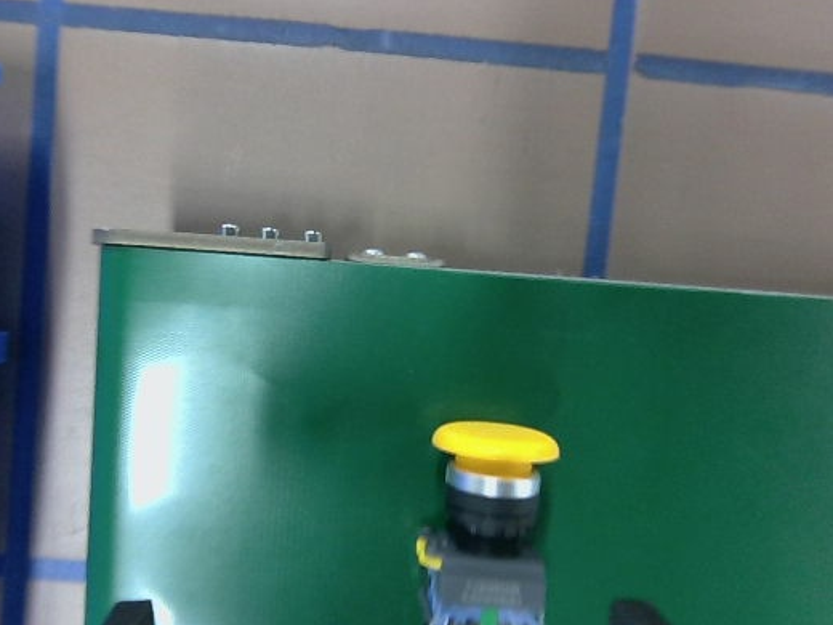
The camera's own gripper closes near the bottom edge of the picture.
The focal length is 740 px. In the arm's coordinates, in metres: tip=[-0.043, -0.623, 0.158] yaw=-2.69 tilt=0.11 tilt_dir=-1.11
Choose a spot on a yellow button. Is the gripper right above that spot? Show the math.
Yellow button: pixel (498, 449)
Where the gripper would land: (370, 513)
Offset right in the image ≈ 0.042 m
Offset up in the image ≈ 0.023 m
Image right, in the arm's axes = (cos(yaw), sin(yaw)) = (cos(-2.69), sin(-2.69)) = (-0.900, -0.436)
Image up, in the arm's axes = (-sin(yaw), cos(yaw)) = (0.436, -0.900)
Move = offset right * image right + offset up * image up = 0.042 * (-0.900, -0.436) + 0.023 * (0.436, -0.900) = (-0.028, -0.039) m
Target = tip + move = (-0.043, -0.623) + (-0.028, -0.039) = (-0.071, -0.662) m
Distance to move = sqrt((-0.028)^2 + (-0.039)^2) = 0.048 m
Lined up (within 0.02 m)? 0.048 >= 0.02, so no
